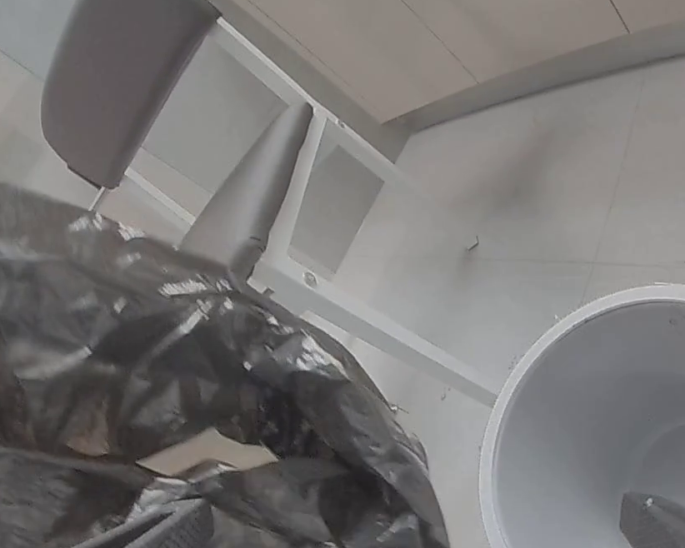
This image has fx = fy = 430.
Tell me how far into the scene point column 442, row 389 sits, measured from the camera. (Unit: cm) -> 70.2 cm
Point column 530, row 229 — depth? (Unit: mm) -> 728 mm
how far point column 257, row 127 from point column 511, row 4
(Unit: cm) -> 69.5 cm
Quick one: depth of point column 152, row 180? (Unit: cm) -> 101.4 cm
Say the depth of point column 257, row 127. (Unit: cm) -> 112.0 cm
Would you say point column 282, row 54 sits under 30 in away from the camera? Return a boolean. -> false
